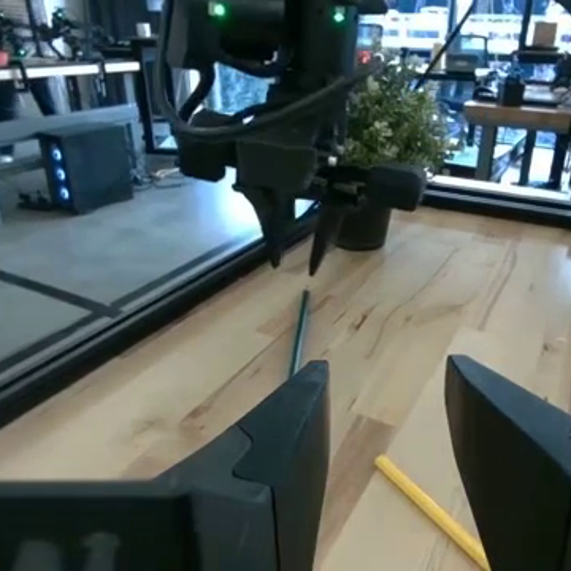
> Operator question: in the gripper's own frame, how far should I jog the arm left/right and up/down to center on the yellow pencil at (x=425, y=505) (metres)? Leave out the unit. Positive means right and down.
[0.04, 0.15]
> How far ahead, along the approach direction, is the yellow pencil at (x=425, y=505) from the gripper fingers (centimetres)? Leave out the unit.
13
